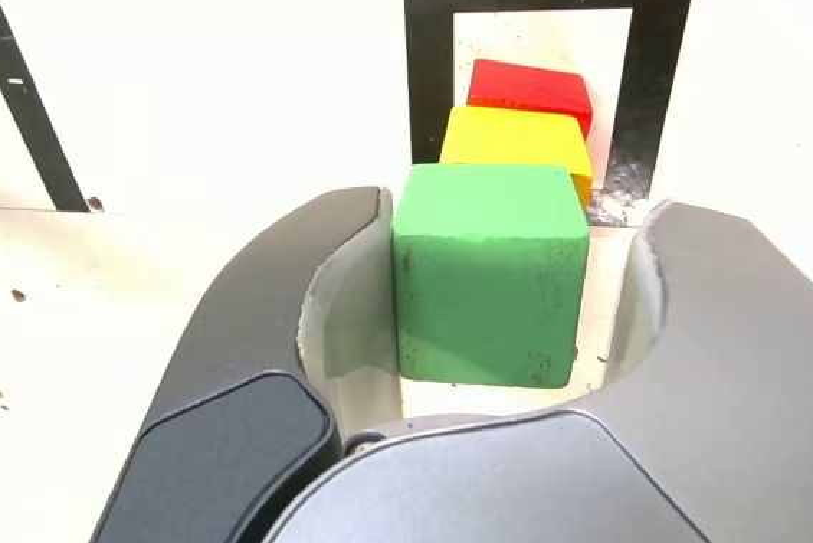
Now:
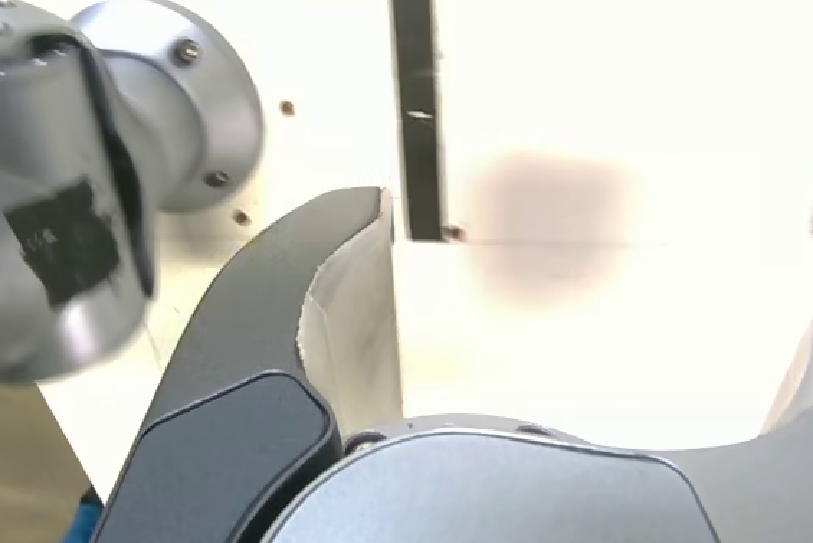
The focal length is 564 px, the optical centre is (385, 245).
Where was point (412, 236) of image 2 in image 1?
[60, 208]
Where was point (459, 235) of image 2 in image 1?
[100, 205]
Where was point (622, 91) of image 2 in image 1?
[186, 58]
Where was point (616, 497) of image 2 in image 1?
on the gripper
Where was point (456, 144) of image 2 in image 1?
[60, 113]
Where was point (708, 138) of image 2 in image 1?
[285, 108]
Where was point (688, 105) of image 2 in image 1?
[254, 73]
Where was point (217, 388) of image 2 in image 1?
on the gripper
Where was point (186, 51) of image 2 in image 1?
out of view
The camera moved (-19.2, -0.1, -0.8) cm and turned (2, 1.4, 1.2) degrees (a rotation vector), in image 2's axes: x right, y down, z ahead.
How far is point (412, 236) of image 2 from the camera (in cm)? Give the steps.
Same point in image 1: (60, 208)
Lens distortion: small
With the camera's turn undone = (60, 208) rotated by (-2, -1.4, -1.2) degrees = (41, 234)
Shift in x = 41 - 412 = -371 px
Pixels from centre = 41 - 385 = -344 px
Depth = (focal length * move right - pixels from centre * move ahead) / shift = (564 * (-19.2) - (-344) * (-0.8)) / (-371) = (-10828.8 - 275.2) / (-371) = -11104 / (-371) = 29.9 cm
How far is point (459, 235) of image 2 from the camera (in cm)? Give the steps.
Same point in image 1: (100, 205)
Lens distortion: small
With the camera's turn undone = (100, 205) rotated by (-2, -1.4, -1.2) degrees = (82, 231)
Shift in x = 82 - 459 = -377 px
Pixels from centre = 82 - 385 = -303 px
Depth = (focal length * move right - pixels from centre * move ahead) / shift = (564 * (-19.2) - (-303) * (-0.8)) / (-377) = (-10828.8 - 242.4) / (-377) = -11071.2 / (-377) = 29.4 cm
